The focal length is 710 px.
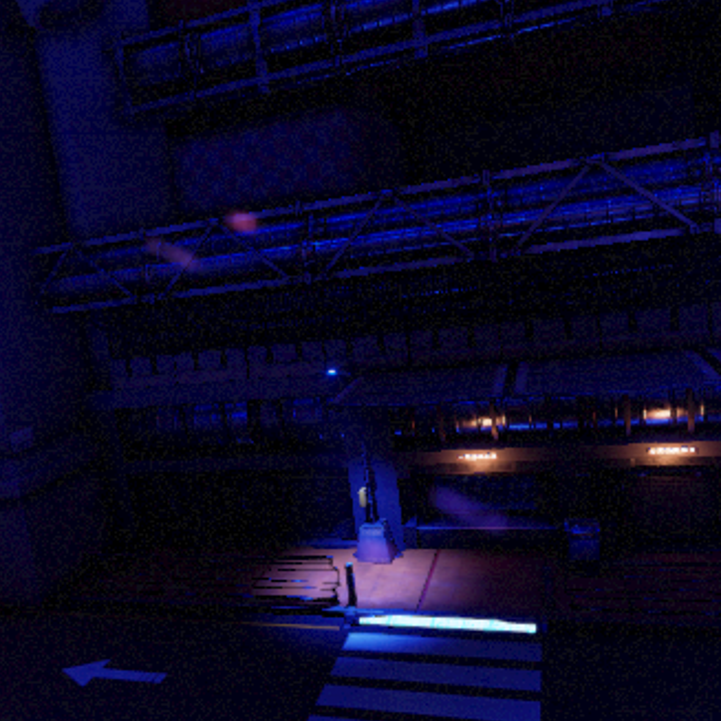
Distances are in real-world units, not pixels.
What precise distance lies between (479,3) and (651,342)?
1092 cm

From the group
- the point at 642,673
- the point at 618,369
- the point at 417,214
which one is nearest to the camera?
the point at 642,673

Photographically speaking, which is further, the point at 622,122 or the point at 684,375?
the point at 622,122

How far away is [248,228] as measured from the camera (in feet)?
69.2

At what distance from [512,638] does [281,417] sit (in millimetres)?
9297

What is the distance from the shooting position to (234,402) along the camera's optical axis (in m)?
23.0

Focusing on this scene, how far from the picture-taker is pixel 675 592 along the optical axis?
58.6 ft

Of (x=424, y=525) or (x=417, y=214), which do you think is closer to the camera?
(x=417, y=214)

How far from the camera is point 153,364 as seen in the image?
23.0 m

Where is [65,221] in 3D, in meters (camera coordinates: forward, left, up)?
(23.56, 10.25, 4.80)

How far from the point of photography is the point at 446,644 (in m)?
16.8

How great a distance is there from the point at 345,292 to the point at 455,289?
3287 millimetres

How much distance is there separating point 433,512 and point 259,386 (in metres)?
6.65

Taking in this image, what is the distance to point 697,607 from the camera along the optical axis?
17077mm

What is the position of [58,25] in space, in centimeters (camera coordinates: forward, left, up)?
(2029, 902, 997)

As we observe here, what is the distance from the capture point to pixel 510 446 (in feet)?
67.5

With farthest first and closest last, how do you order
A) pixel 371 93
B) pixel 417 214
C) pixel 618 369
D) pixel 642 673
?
pixel 371 93
pixel 417 214
pixel 618 369
pixel 642 673

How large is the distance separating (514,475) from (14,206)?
17384 mm

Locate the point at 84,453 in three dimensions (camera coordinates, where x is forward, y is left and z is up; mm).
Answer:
(22511, 9132, -3045)

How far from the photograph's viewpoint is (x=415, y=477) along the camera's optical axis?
2197 centimetres

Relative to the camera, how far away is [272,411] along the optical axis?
883 inches

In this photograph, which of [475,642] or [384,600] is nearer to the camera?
[475,642]

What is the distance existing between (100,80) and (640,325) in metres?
18.8
